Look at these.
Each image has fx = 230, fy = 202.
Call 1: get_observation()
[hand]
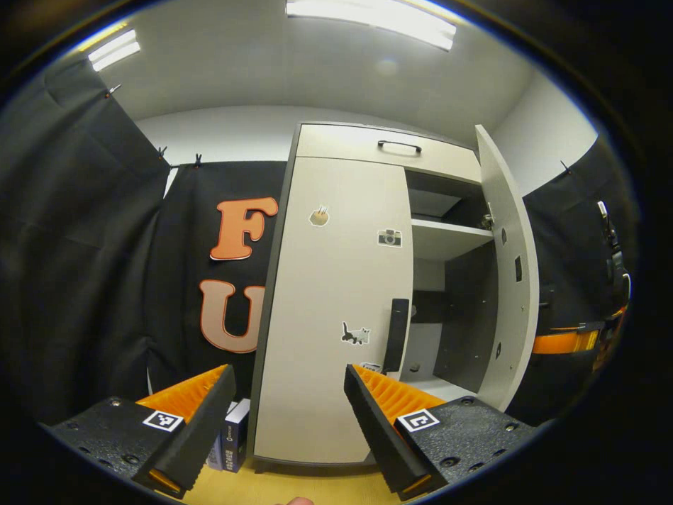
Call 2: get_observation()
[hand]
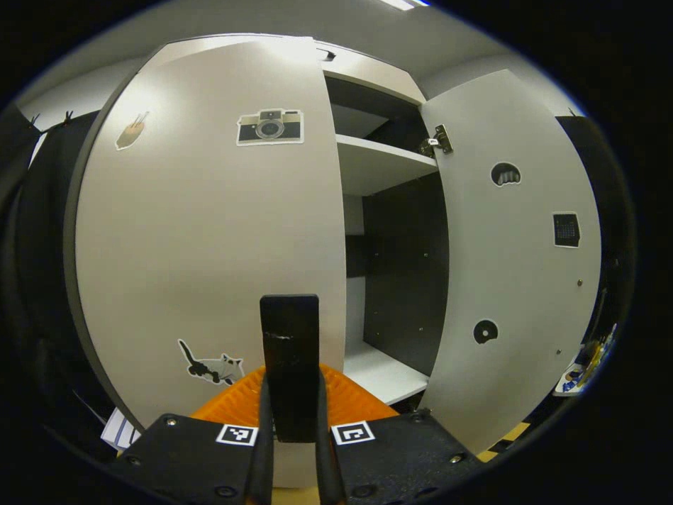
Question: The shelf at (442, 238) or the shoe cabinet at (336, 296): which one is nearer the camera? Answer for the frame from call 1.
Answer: The shoe cabinet.

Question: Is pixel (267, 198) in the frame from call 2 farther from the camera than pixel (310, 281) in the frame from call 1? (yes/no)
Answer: No.

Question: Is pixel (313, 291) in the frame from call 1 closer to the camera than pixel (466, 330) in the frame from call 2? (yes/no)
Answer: No.

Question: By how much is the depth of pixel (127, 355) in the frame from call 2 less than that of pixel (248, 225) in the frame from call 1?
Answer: 746 mm.

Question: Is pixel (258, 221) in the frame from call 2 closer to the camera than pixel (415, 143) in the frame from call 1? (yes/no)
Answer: Yes.

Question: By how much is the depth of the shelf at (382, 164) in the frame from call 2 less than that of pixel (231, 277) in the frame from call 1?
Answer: 457 mm.

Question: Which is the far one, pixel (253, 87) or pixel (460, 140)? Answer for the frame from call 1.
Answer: Pixel (460, 140).

